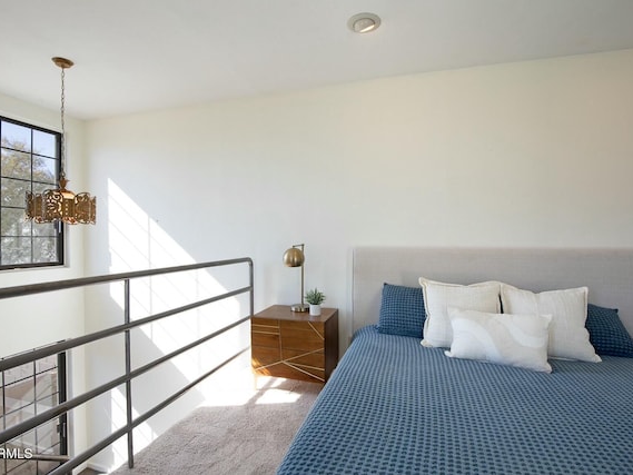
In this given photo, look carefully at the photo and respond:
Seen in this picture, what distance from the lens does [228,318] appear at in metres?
3.05

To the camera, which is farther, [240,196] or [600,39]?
[240,196]

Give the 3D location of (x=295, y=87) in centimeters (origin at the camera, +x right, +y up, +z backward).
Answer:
(-18, 124, -281)

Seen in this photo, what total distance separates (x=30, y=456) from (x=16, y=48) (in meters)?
3.29

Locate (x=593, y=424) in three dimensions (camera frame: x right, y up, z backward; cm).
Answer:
(96, -65, -120)

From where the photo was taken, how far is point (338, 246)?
2.78 metres

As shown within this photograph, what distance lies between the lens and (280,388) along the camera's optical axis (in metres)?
2.48

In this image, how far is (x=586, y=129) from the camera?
2.33 m

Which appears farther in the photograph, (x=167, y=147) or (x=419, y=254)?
(x=167, y=147)

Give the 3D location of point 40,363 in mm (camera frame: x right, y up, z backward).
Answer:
(-2558, -1166, -3082)

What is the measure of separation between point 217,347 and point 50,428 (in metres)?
1.79

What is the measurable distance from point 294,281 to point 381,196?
1.01 m

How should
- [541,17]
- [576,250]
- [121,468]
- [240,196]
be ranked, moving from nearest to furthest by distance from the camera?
[121,468] → [541,17] → [576,250] → [240,196]

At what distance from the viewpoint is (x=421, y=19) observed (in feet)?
6.36

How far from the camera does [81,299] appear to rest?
3453mm

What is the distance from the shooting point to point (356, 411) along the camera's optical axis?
1270mm

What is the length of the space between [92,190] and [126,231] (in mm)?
617

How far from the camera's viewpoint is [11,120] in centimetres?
296

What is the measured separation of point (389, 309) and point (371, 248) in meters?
0.55

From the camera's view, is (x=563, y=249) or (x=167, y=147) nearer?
(x=563, y=249)

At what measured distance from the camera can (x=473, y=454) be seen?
1.03m

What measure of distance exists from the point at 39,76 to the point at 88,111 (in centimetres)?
73

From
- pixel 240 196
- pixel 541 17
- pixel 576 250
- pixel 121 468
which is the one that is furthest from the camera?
pixel 240 196
